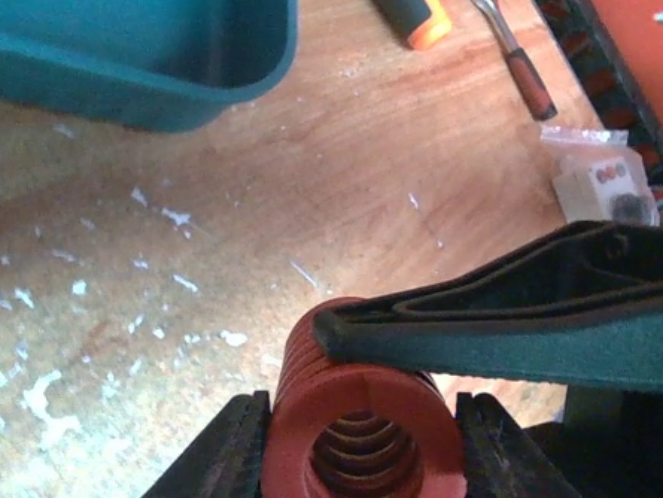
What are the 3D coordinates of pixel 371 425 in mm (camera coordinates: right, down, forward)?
(7, 28, 95)

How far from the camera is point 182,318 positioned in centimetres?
27.8

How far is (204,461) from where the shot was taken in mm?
70

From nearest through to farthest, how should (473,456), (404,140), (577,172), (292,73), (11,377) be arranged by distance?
(473,456) → (11,377) → (292,73) → (404,140) → (577,172)

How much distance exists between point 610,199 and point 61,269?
15.76 inches

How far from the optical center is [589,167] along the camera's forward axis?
1.503ft

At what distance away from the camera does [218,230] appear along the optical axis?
300 millimetres

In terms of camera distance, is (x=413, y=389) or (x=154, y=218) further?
(x=154, y=218)

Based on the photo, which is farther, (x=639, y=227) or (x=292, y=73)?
(x=292, y=73)

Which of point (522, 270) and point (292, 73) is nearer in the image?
point (522, 270)

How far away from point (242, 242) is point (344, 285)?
0.066 meters

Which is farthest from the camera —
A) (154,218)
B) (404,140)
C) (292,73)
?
(404,140)

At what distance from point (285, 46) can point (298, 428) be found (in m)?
0.222

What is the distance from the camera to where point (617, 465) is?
0.127 metres

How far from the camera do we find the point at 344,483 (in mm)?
91

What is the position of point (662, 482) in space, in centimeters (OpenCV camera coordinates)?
(6.8, 4.8, 11.8)

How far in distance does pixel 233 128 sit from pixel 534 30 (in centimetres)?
36.5

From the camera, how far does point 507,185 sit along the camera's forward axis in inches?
17.71

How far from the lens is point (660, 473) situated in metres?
0.119

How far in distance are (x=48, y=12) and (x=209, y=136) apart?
0.095m

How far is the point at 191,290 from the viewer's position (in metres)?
0.284

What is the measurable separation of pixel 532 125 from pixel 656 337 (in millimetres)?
451

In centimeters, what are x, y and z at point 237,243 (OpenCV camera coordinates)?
(-4.8, -0.3, 30.5)
